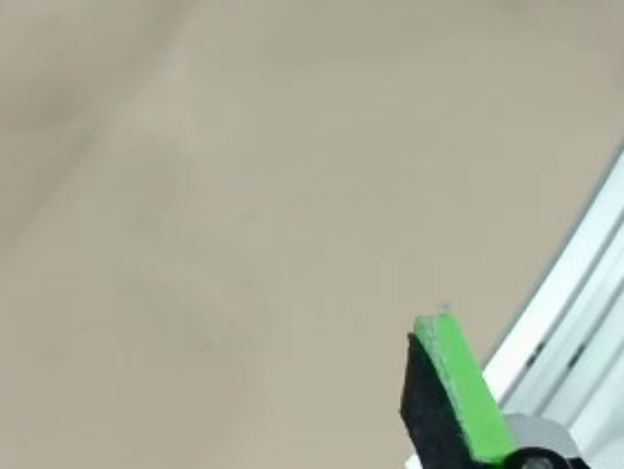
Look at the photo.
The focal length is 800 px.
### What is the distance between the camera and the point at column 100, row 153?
about 17.4 in

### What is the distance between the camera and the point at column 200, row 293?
about 17.5 in

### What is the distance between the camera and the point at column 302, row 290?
about 17.5 in

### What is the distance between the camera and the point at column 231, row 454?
about 17.5 in

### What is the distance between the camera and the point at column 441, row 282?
about 17.6 in

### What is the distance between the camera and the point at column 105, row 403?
about 17.4 in

